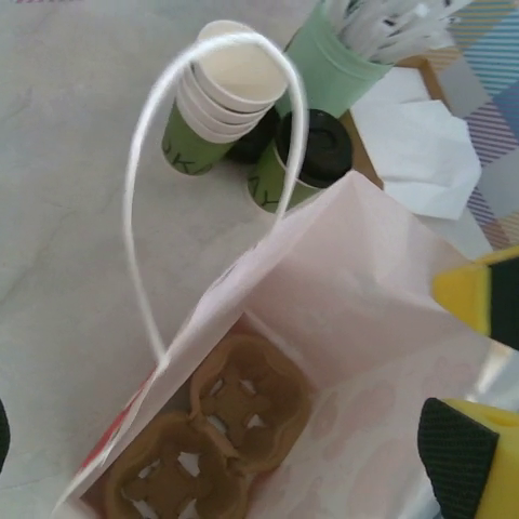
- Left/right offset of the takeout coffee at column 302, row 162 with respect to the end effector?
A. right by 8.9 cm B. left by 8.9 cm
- A
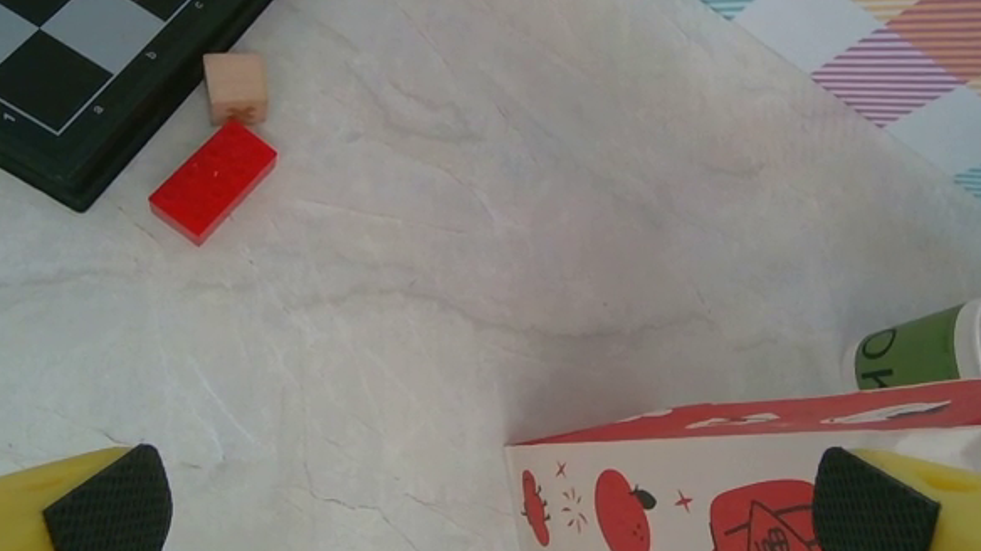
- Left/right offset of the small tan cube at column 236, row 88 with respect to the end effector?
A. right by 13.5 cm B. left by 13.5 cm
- B
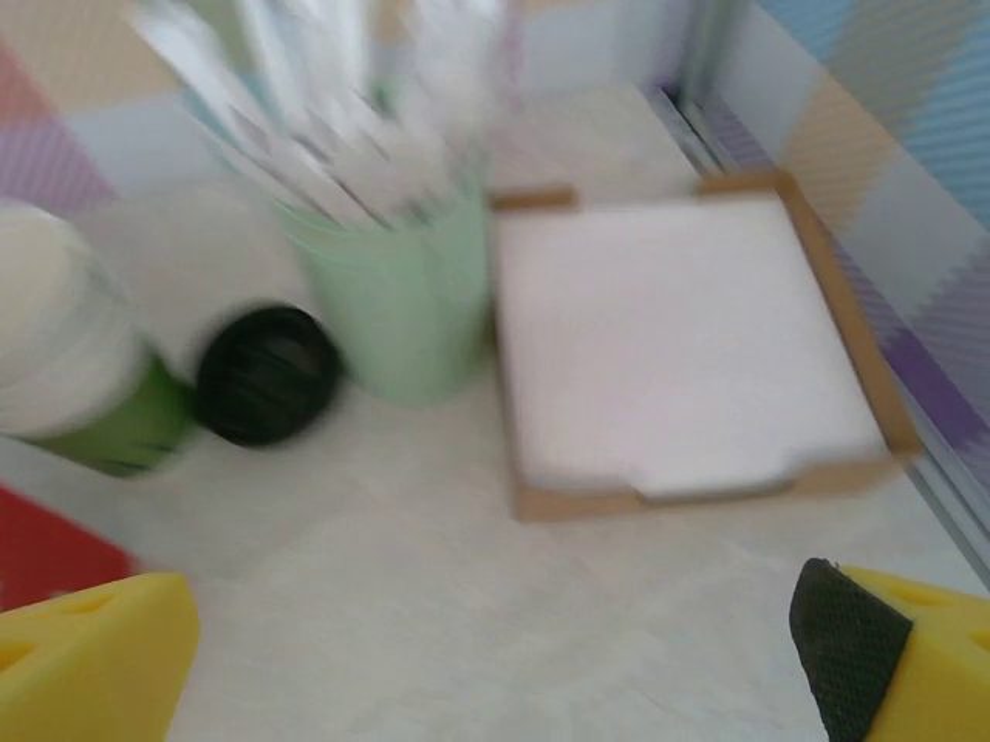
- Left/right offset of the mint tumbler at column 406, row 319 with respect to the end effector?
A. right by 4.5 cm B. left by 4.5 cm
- B
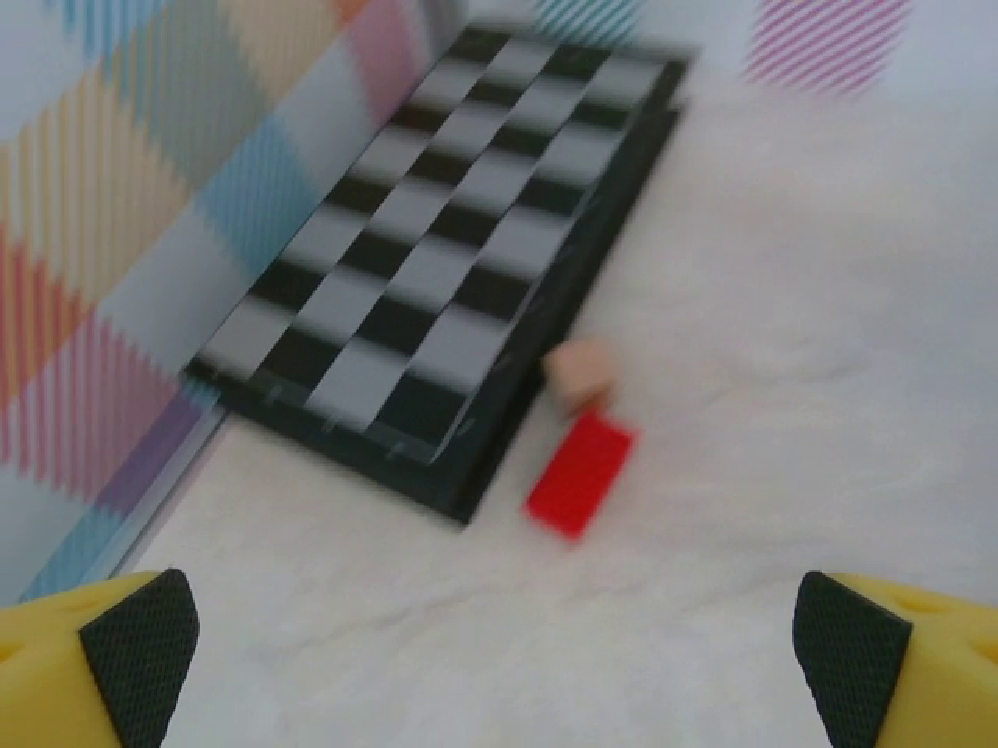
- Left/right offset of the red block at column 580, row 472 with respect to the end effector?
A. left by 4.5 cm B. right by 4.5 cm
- B
